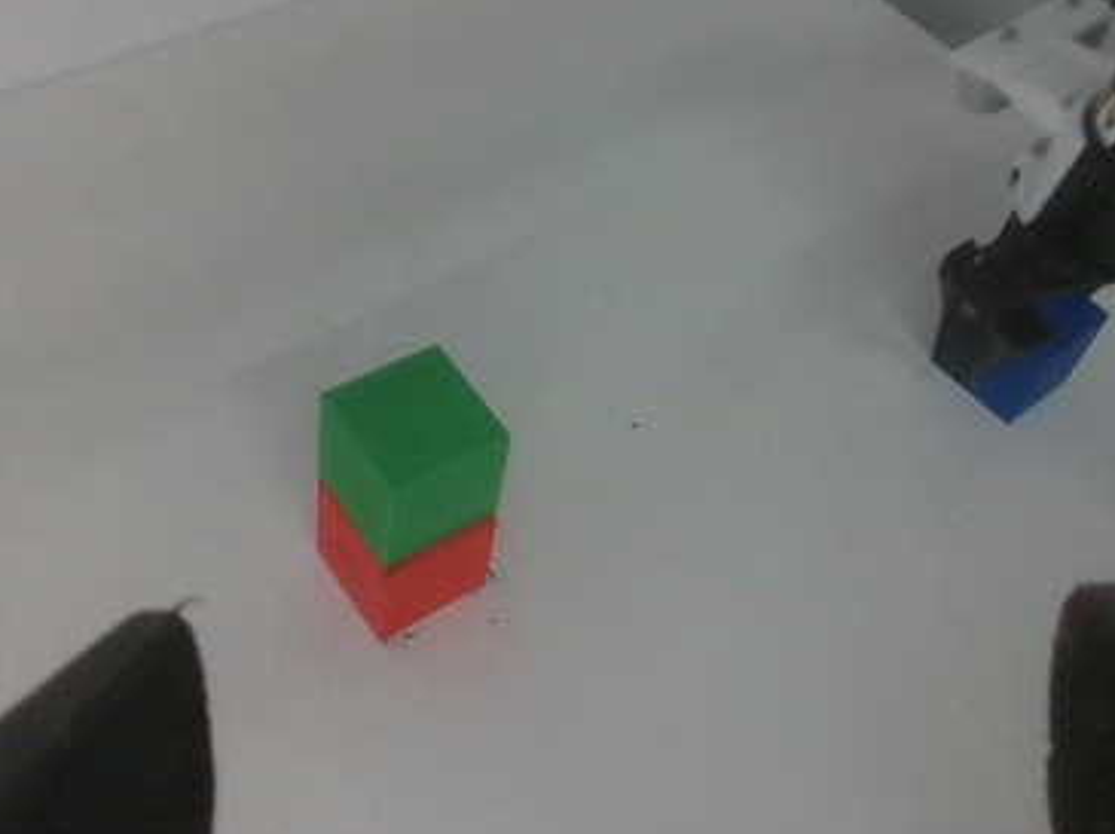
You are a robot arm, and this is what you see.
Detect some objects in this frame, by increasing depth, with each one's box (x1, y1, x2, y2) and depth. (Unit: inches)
green cube: [318, 345, 510, 568]; 18.7 in
red cube: [318, 483, 498, 642]; 20.5 in

